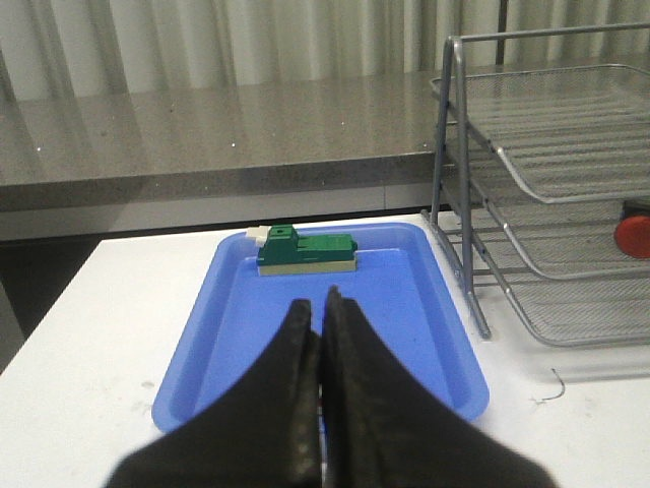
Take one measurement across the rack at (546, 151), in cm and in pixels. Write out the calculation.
Physical span ≈ 29.5 cm
Edges: (540, 29), (540, 340)
Apparent span = 340 − 29 = 311 px
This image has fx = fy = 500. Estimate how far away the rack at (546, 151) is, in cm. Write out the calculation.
Distance = focal length × physical span ÷ apparent span = 500 × 29.5 ÷ 311 = 47.4 cm
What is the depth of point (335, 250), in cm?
58.9
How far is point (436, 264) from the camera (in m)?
0.55
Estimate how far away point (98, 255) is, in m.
0.69
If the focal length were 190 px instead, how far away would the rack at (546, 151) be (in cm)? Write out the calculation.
Distance = focal length × physical span ÷ apparent span = 190 × 29.5 ÷ 311 = 18.0 cm
